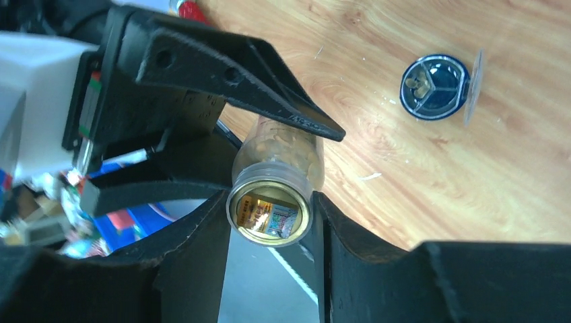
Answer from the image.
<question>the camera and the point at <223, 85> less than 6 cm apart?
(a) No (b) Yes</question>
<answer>a</answer>
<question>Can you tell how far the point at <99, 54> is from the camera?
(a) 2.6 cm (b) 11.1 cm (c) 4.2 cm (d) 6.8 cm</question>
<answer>b</answer>
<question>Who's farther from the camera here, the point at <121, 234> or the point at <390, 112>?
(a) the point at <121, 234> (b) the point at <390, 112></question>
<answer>a</answer>
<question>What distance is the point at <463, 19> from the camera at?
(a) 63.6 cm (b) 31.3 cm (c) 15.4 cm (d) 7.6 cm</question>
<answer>b</answer>
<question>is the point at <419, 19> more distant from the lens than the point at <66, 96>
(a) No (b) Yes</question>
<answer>b</answer>
